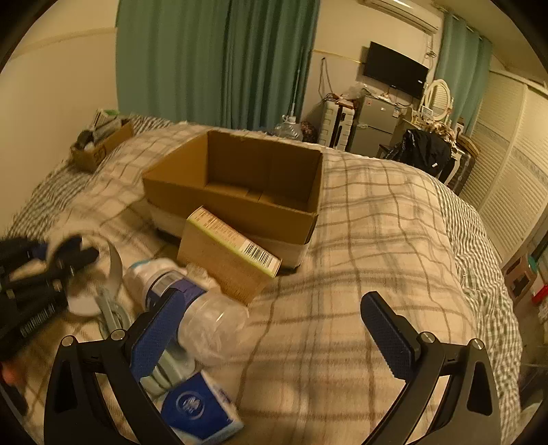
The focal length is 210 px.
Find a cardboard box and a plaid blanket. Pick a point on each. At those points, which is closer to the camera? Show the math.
Cardboard box: at (242, 266), depth ≈ 20.2 cm
Plaid blanket: at (309, 376), depth ≈ 12.0 cm
Compare the depths: 12.0 < 20.2
Answer: plaid blanket
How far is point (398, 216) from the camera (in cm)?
31.3
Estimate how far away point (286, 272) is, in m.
0.269
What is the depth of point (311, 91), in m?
1.911
